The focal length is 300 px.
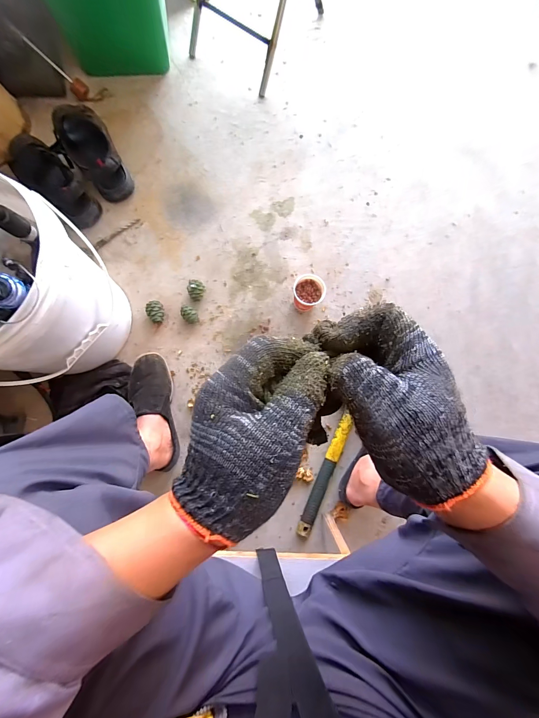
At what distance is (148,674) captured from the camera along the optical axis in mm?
282

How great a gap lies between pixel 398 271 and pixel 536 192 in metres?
0.451

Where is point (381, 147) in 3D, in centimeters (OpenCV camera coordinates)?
(30.9, -58.4, 83.7)

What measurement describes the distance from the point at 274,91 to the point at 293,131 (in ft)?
0.437

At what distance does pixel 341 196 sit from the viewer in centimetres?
81.2

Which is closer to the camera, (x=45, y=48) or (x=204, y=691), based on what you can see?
(x=204, y=691)

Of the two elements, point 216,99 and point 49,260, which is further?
point 216,99

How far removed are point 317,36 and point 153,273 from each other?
855 millimetres

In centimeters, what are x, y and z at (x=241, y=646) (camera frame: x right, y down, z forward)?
(-3.1, 31.7, 33.5)

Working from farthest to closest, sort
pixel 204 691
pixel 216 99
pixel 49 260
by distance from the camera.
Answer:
1. pixel 216 99
2. pixel 49 260
3. pixel 204 691

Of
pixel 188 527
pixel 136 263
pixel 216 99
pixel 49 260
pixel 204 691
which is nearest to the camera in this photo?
pixel 188 527

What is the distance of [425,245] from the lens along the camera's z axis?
789mm

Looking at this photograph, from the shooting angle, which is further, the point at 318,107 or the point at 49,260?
the point at 318,107

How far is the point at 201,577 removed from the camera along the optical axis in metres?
0.338

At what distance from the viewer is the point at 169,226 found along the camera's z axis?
77.0cm

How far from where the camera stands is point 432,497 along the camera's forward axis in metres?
0.183

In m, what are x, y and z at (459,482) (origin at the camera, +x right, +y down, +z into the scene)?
(0.111, 0.072, 0.177)

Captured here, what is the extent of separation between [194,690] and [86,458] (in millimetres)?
250

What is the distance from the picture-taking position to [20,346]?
427 mm

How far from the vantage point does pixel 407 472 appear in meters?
0.181

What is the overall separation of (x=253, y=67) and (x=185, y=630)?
1237 mm

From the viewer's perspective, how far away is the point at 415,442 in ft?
0.580

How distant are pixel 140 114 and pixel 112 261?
0.414 metres
